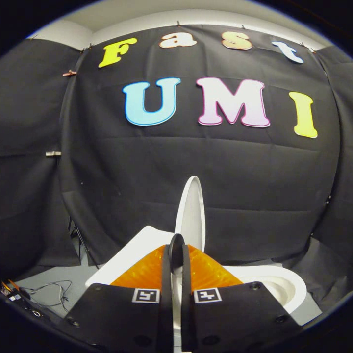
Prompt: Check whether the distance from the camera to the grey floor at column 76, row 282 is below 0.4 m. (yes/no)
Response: no

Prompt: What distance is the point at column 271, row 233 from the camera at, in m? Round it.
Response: It's 0.71 m away.

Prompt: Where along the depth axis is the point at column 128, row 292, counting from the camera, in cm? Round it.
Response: The depth is 6 cm.

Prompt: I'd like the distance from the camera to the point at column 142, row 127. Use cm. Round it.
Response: It's roughly 78 cm from the lens.

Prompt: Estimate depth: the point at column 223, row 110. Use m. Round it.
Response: 0.67 m from the camera.

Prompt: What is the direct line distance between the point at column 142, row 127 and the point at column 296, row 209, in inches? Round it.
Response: 37 in or so.

